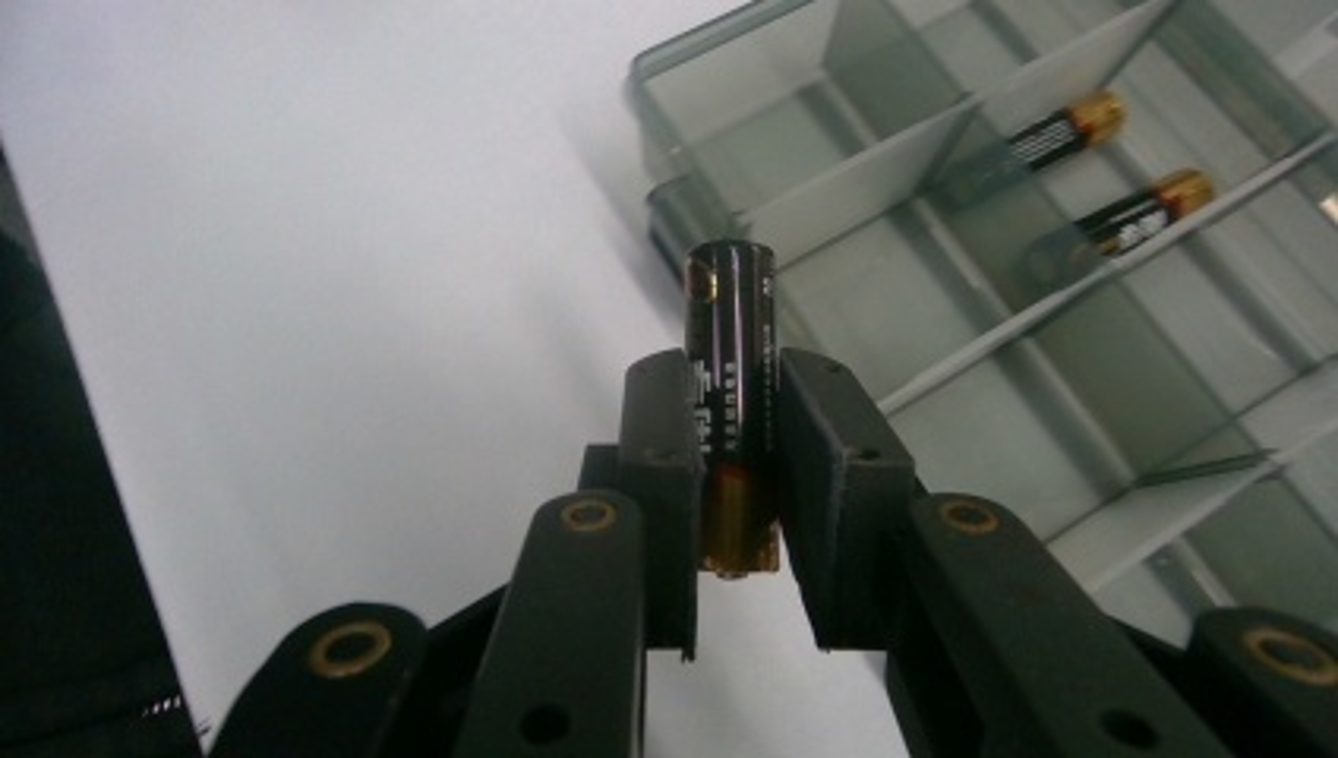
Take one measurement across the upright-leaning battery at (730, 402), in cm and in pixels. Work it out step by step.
Real span ≈ 4.9 cm
Opposite edges: (729, 241), (733, 576)
Apparent span = sqrt((733 - 729)^2 + (576 - 241)^2) = 335 px
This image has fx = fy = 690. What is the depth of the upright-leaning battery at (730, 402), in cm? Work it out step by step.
Depth = focal length * real span / apparent span = 690 * 4.9 / 335 = 10.1 cm
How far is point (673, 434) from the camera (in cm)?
7.8
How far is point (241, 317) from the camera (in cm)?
19.0
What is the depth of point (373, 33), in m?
0.215
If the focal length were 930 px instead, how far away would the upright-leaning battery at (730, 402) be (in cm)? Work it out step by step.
Depth = focal length * real span / apparent span = 930 * 4.9 / 335 = 13.6 cm
